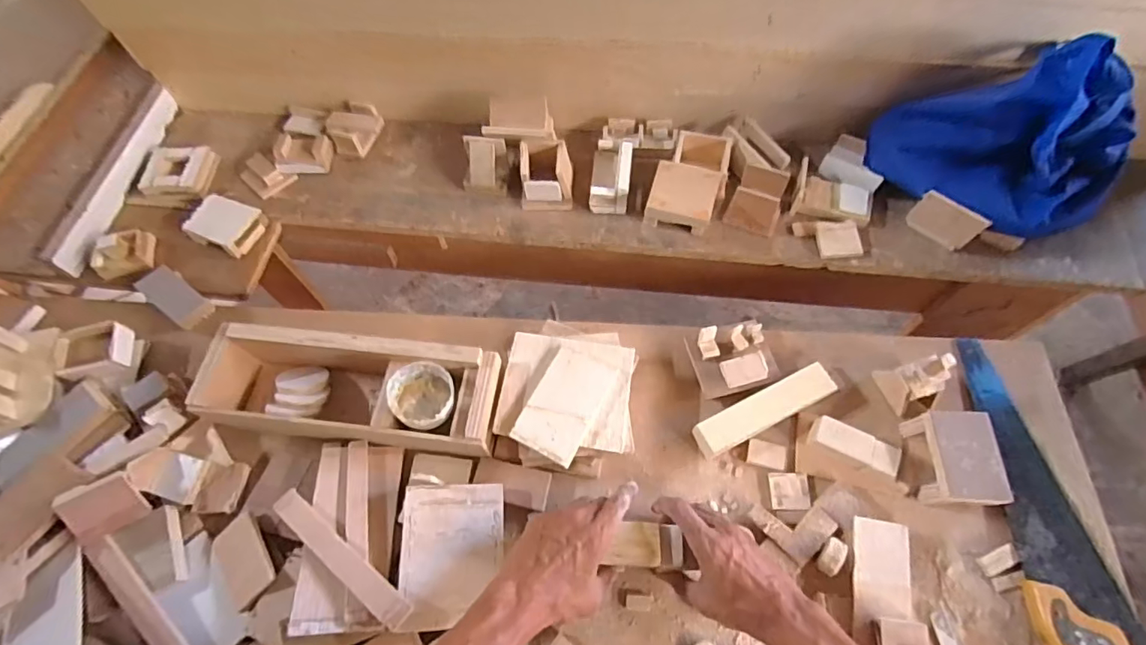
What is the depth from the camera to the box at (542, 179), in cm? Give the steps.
Opposite edges: (547, 140), (547, 210)
Actual span across the view ≈ 9.5 cm
Apparent span = 210 − 140 = 70 px
Focal length ≈ 530 px
Distance from the camera = focal length × actual span ÷ apparent span = 530 × 9.5 ÷ 70 = 71.9 cm
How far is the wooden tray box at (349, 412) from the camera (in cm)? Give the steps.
Opposite edges: (198, 369), (494, 402)
Actual span across the view ≈ 33.7 cm
Apparent span = √((494 − 198)² + (402 − 369)²) = 298 px
Distance from the camera = focal length × actual span ÷ apparent span = 530 × 33.7 ÷ 298 = 59.9 cm
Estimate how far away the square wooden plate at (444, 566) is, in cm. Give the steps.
Opposite edges: (451, 484), (450, 627)
Actual span across the view ≈ 14.1 cm
Apparent span = √((451 − 450)² + (627 − 484)²) = 143 px
Distance from the camera = focal length × actual span ÷ apparent span = 530 × 14.1 ÷ 143 = 52.3 cm
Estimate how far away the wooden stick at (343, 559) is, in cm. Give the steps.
Opposite edges: (280, 498), (403, 621)
Actual span across the view ≈ 17.0 cm
Apparent span = √((403 − 280)² + (621 − 498)²) = 174 px
Distance from the camera = focal length × actual span ÷ apparent span = 530 × 17.0 ÷ 174 = 51.8 cm
